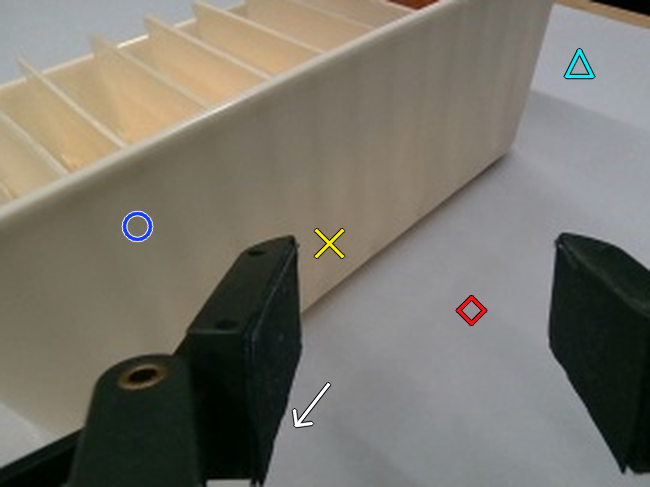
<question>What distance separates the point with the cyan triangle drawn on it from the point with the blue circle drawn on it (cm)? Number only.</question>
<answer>29.1</answer>
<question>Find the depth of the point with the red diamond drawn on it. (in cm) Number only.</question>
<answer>17.9</answer>
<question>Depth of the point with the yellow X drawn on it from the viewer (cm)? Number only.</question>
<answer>16.3</answer>
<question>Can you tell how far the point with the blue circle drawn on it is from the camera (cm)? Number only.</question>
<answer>10.7</answer>
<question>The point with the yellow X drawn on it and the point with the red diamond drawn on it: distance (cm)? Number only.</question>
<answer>5.8</answer>
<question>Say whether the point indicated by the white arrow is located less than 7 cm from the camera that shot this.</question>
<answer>No</answer>
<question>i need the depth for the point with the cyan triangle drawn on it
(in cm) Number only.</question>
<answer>29.9</answer>
